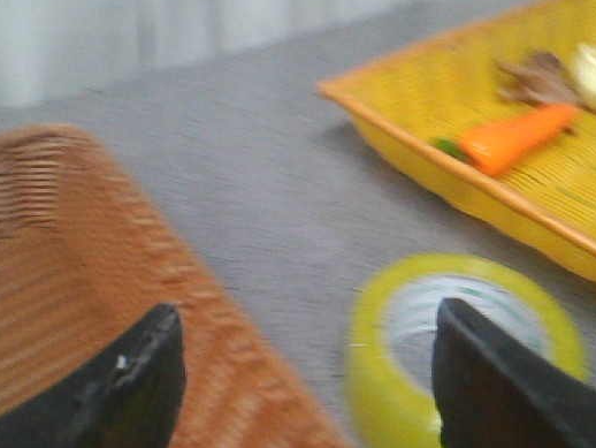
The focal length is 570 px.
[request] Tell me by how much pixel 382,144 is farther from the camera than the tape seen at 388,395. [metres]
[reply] 0.161 m
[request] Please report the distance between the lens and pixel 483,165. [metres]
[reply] 0.406 m
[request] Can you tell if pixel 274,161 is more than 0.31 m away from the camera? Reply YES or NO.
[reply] YES
